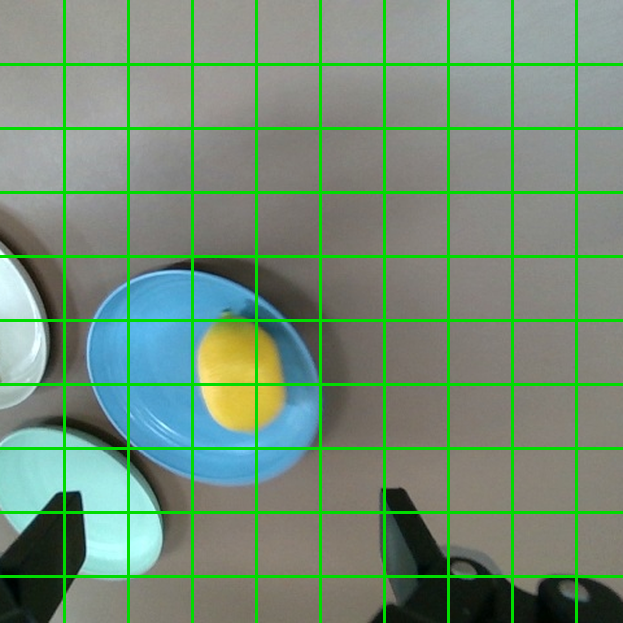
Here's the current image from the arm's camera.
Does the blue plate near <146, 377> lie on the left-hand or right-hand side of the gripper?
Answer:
left
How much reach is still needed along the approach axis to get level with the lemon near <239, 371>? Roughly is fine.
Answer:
17 centimeters
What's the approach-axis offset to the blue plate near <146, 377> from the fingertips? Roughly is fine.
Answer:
27 centimeters
